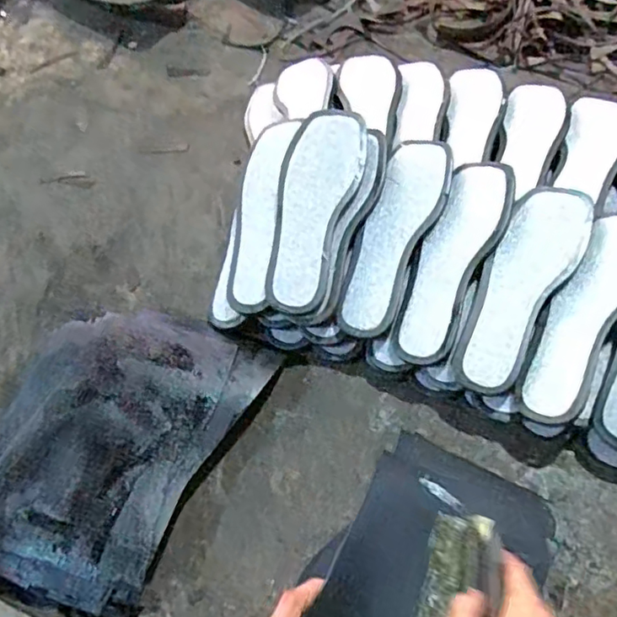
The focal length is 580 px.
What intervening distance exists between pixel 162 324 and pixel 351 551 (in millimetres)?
307

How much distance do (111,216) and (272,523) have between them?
44.7 centimetres

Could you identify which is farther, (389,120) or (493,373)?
(389,120)

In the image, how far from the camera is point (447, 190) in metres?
0.641

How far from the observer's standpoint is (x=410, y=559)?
20.79 inches

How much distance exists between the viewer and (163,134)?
2.749 ft

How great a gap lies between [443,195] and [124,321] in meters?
0.381

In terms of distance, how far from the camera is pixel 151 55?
935mm

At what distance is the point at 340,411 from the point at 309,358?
2.72 inches

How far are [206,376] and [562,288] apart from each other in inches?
14.84

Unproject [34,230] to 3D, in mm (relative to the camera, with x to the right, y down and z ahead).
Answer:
(-361, -103, 760)

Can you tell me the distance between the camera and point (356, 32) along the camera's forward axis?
93.1 centimetres

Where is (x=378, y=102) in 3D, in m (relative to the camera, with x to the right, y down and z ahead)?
(0.090, -0.263, 0.735)

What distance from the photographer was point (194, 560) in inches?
21.67

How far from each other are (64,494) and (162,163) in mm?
469

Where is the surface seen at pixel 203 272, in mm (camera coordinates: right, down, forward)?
(-133, -45, 730)

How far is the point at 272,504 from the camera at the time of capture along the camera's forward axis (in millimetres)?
574

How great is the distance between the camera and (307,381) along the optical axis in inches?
24.88

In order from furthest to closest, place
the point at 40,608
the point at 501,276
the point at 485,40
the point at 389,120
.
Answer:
the point at 485,40, the point at 389,120, the point at 501,276, the point at 40,608

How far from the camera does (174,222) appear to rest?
75.6 cm

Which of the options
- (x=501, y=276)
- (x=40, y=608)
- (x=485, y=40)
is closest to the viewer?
(x=40, y=608)

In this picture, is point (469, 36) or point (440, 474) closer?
point (440, 474)

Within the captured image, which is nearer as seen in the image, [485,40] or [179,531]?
[179,531]
